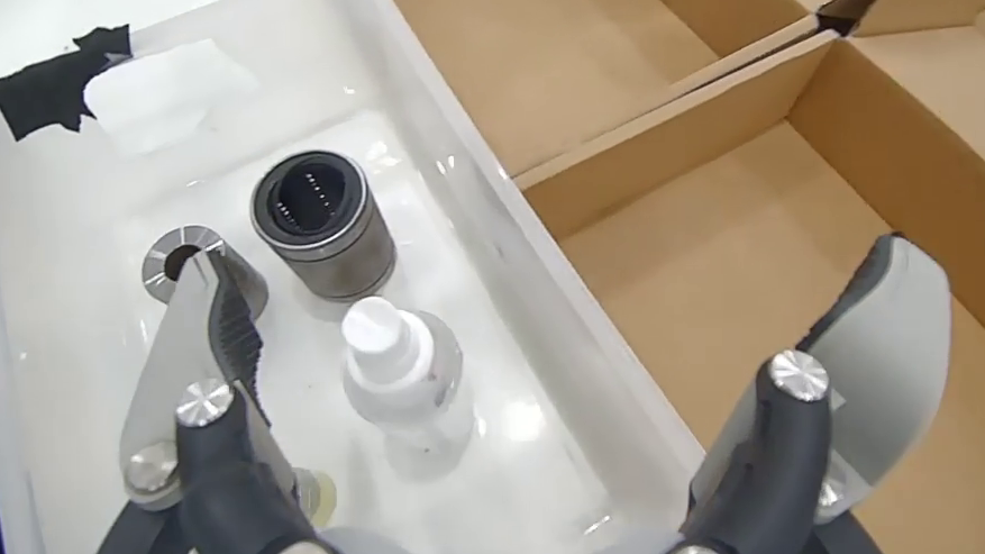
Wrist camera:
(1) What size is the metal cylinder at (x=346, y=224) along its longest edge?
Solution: About 0.077 meters, I think.
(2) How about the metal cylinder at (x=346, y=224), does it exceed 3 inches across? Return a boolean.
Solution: False
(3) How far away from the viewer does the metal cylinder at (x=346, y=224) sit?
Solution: It's roughly 0.231 meters from the lens.
